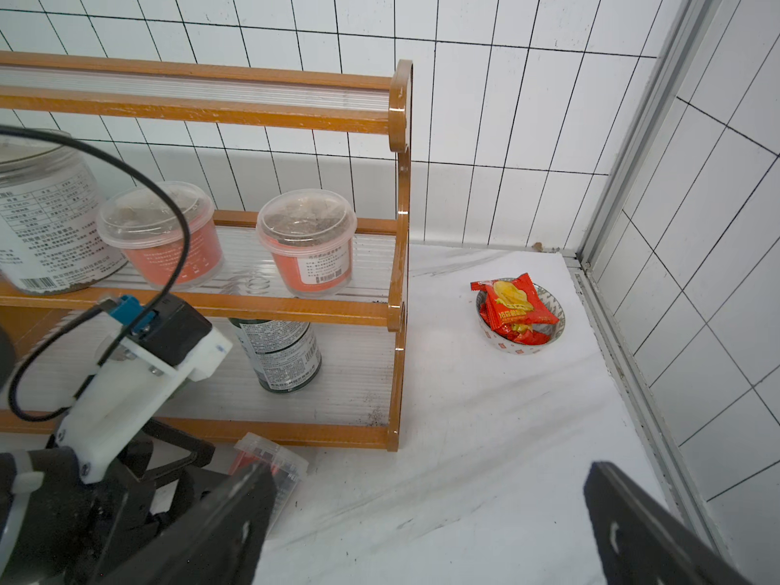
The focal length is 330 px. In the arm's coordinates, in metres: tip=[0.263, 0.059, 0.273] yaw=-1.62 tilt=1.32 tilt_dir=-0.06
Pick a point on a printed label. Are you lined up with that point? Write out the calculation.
Printed label: pixel (278, 355)
Going straight down, the gripper lands: below the image
Error right in the image ≈ -0.149 m
Error up in the image ≈ 0.175 m
Image right, in the arm's axes = (cos(yaw), sin(yaw)) = (cos(-1.62), sin(-1.62)) = (-0.049, -0.999)
Image up, in the arm's axes = (-sin(yaw), cos(yaw)) = (0.999, -0.049)
Move = error right × image right + error up × image up = -0.149 × (-0.049, -0.999) + 0.175 × (0.999, -0.049) = (0.182, 0.140) m
Goal = tip + move = (0.263, 0.059) + (0.182, 0.140) = (0.445, 0.199) m
Distance to move = √(0.182² + 0.140²) = 0.230 m
Lined up (within 0.02 m)? 0.230 ≥ 0.02, so no
